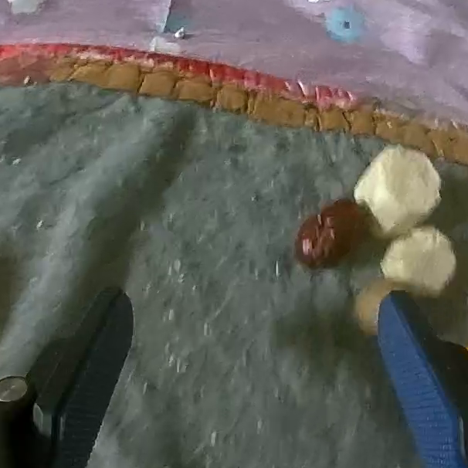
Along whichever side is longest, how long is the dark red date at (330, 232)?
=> about 30 mm
